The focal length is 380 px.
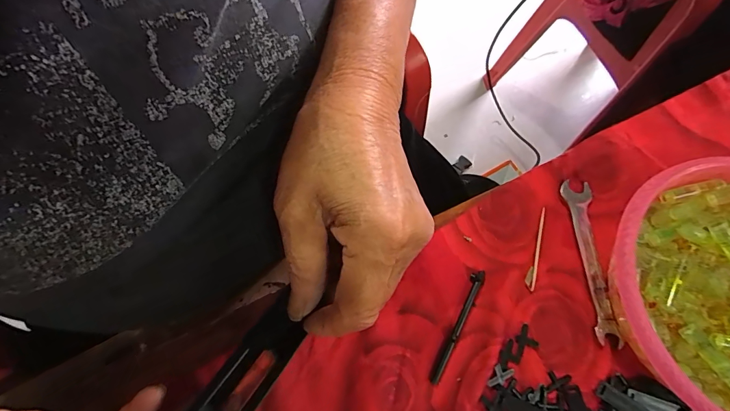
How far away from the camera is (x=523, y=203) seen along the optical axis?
283 mm

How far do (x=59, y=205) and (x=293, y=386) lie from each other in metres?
0.166

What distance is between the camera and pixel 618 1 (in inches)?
19.44

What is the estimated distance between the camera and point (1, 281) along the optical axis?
6.76 inches

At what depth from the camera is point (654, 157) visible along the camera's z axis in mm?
301

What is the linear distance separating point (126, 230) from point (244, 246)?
73 millimetres

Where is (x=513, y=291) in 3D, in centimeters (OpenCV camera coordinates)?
(10.1, 5.9, 26.3)

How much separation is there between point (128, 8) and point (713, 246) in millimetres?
333

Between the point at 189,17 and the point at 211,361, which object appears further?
the point at 211,361

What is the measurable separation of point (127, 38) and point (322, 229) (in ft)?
0.371

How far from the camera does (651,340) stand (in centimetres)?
21.0

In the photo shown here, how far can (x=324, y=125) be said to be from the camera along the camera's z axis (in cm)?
18.1

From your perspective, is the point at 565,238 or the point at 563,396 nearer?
the point at 563,396

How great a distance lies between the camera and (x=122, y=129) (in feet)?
0.527

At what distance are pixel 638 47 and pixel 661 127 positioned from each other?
0.993 feet

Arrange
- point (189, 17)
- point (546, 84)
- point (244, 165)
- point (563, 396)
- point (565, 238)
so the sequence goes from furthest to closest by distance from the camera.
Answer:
point (546, 84) > point (565, 238) > point (563, 396) > point (244, 165) > point (189, 17)

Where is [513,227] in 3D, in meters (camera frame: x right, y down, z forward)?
(0.108, 0.016, 0.279)

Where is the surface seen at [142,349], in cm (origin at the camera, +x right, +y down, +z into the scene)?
(-14.8, 9.5, 25.6)

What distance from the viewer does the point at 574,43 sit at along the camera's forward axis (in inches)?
36.34

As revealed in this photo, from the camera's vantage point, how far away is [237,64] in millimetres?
186

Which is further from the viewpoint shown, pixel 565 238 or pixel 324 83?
pixel 565 238

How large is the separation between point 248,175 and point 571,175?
0.236 m

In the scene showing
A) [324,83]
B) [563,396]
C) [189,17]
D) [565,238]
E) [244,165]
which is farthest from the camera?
[565,238]
